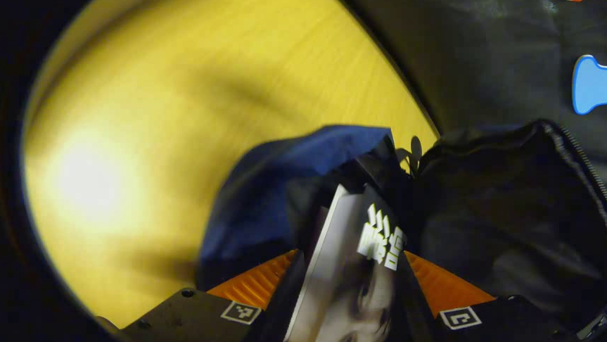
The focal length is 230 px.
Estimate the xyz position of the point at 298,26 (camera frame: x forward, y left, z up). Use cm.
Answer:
(24.3, 2.0, 21.4)

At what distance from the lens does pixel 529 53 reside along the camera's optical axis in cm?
14.4

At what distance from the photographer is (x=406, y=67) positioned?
0.32m

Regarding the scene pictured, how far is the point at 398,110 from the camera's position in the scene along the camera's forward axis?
1.179 ft

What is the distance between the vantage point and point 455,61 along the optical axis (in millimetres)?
244

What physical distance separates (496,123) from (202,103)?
476 mm

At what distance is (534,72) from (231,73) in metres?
0.41

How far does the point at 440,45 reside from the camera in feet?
0.77

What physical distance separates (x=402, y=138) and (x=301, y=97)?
22.1 cm

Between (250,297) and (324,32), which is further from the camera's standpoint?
(324,32)

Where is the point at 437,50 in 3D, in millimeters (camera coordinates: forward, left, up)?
(246, -186, 207)

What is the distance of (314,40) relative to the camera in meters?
0.26

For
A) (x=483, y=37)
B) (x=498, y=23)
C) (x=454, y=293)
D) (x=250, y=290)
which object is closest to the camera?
(x=454, y=293)

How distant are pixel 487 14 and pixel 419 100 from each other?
10.23 inches

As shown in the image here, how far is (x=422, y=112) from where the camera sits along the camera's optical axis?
15.95 inches

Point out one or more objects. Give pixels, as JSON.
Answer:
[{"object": "grey-covered book", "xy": [347, 300]}, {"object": "yellow wooden table", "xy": [188, 81]}]

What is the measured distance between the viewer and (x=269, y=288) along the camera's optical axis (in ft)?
0.32

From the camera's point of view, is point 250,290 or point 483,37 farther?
point 483,37
